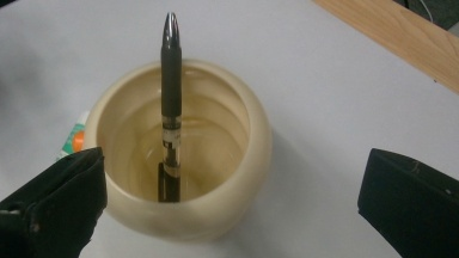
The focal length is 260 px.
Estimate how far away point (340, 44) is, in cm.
27.2
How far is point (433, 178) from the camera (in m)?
0.066
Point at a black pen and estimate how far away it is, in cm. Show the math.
Location: (169, 167)
Endpoints: (162, 106), (181, 107)
Apparent size = √((181 - 162)² + (107 - 106)²) = 19 px
Real size ≈ 1.1 cm
Depth = focal length × real size / apparent size = 260 × 1.1 / 19 = 15.1 cm
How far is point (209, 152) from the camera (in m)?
0.225
